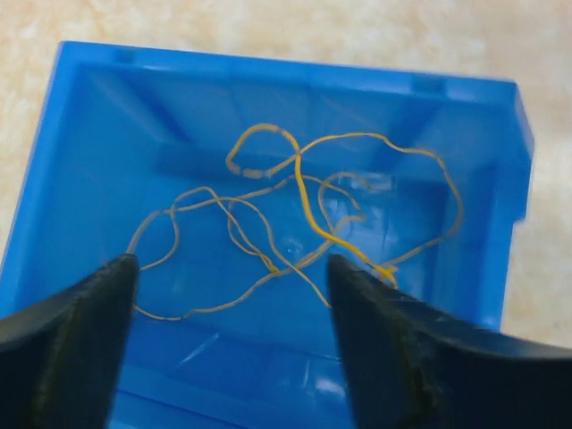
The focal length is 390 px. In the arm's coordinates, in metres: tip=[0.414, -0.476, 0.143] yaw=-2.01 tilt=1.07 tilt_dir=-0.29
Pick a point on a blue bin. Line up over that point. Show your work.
Blue bin: at (149, 112)
Spot straight below the gripper: (276, 272)
Gap right in the image ≈ -0.063 m
Gap up in the image ≈ 0.093 m
Image right, in the arm's axes = (cos(yaw), sin(yaw)) = (cos(-2.01), sin(-2.01)) = (-0.425, -0.905)
Image up, in the arm's axes = (-sin(yaw), cos(yaw)) = (0.905, -0.425)
Move = gap right × image right + gap up × image up = -0.063 × (-0.425, -0.905) + 0.093 × (0.905, -0.425) = (0.111, 0.017) m
New position = tip + move = (0.414, -0.476) + (0.111, 0.017) = (0.525, -0.459) m
Distance to move = √(0.111² + 0.017²) = 0.112 m
Already lined up (within 0.02 m)? 0.112 ≥ 0.02, so no
